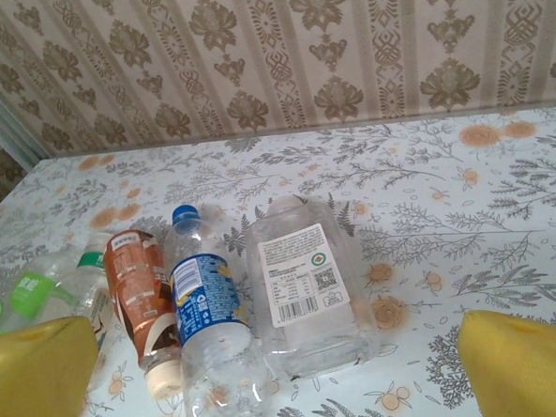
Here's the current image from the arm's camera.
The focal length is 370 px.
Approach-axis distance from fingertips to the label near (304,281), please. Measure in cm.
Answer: 16.4 cm from the fingertips.
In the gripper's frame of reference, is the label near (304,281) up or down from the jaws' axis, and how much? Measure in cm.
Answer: The up/down offset of the label near (304,281) from the tool axis, in the tool frame, is 11.6 cm down.
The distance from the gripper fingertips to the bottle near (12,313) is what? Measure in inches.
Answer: The bottle near (12,313) is 15.0 in away.
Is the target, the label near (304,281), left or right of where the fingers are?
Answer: Right, as far as I can tell.
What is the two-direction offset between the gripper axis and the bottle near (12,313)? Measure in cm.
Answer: Shift 25.8 cm to the left and 19.0 cm down.
